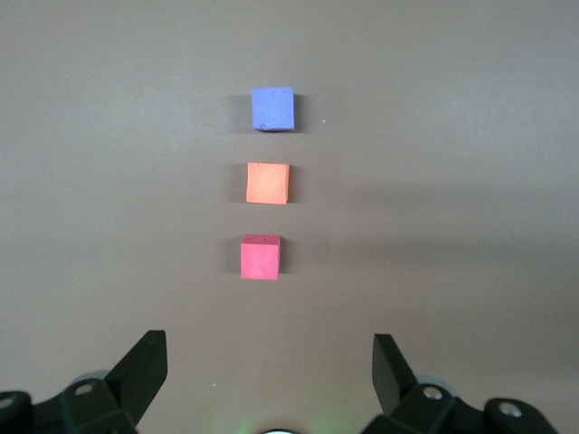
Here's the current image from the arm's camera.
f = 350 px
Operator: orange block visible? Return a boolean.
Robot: True
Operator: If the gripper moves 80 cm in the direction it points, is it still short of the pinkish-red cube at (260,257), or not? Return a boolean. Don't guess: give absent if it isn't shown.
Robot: False
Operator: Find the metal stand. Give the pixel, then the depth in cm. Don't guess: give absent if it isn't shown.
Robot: absent
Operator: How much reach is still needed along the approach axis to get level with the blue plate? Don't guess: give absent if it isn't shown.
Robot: absent
